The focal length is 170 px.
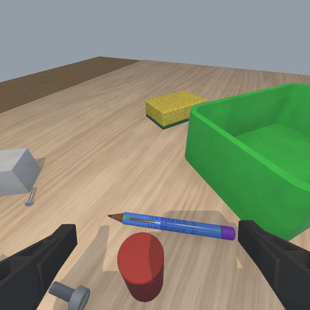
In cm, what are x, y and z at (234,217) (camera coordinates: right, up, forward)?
(8.3, -6.6, 17.7)

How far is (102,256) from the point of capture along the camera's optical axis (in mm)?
152

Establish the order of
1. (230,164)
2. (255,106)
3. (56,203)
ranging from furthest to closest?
(255,106), (56,203), (230,164)

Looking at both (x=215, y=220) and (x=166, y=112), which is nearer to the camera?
(x=215, y=220)

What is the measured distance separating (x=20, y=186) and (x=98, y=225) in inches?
4.27

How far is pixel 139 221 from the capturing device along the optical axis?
0.165 meters

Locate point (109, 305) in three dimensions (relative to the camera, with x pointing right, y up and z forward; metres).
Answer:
(-0.034, -0.112, 0.126)

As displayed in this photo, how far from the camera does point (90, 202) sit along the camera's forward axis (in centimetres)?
19.6

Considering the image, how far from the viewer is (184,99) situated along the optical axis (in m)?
0.333

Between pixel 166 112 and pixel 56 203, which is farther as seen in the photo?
pixel 166 112

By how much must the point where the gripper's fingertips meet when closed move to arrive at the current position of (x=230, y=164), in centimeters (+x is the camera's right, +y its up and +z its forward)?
(7.3, 4.1, 5.6)

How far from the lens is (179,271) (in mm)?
142

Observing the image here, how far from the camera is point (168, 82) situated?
52.5 cm

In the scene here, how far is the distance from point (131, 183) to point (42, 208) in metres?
0.104

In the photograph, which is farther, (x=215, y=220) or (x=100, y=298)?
(x=215, y=220)

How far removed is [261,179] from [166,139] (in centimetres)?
17.3

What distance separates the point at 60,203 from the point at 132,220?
0.092m

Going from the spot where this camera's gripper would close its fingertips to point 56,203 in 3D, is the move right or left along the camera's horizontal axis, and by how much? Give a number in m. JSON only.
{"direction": "left", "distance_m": 0.116}

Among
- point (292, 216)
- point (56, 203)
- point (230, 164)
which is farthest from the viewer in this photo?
point (56, 203)

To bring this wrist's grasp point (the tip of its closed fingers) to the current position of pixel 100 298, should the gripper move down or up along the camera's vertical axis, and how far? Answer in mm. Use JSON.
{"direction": "down", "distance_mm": 59}

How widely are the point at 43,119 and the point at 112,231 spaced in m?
0.309

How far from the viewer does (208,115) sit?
231 millimetres

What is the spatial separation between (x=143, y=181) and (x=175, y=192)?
0.145 feet

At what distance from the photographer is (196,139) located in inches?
8.22

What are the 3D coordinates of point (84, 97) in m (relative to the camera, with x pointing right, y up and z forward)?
(-0.184, 0.151, 0.445)

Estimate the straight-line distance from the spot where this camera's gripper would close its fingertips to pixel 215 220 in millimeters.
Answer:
92

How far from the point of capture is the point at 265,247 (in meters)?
0.083
